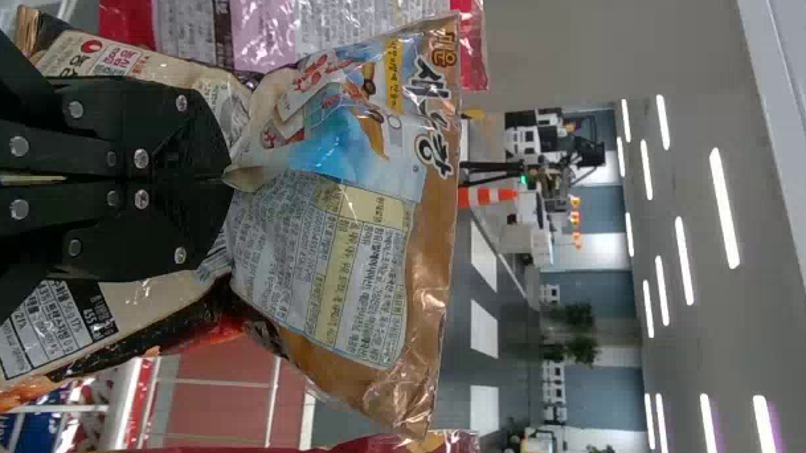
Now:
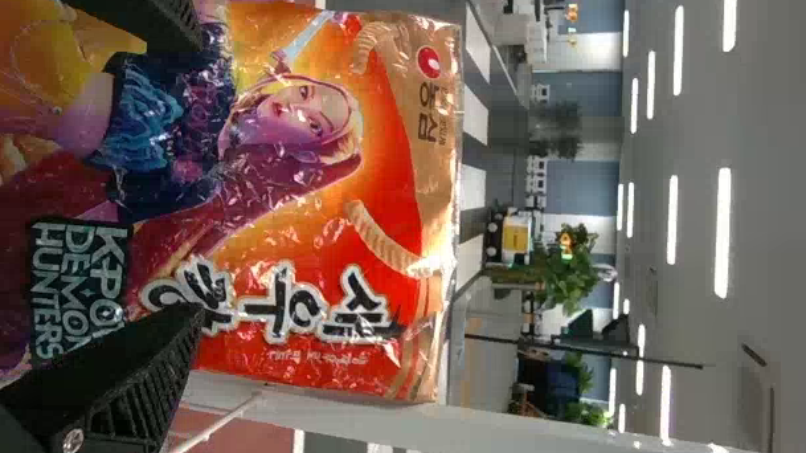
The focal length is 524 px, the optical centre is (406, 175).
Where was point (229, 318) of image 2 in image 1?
out of view
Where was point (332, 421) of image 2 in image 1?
out of view
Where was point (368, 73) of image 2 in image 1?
out of view
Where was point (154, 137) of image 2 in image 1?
out of view
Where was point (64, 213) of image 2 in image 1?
out of view
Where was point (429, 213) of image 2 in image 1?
out of view
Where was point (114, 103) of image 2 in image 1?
out of view
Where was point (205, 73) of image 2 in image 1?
out of view
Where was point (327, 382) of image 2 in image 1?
out of view
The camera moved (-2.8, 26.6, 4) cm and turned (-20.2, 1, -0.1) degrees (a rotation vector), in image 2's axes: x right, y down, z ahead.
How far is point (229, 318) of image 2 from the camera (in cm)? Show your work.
In image 1: out of view, so can't triangulate
Depth by eye ≈ 18.3 cm
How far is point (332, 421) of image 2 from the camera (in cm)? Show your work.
In image 1: out of view, so can't triangulate
Depth by eye ≈ 22.1 cm
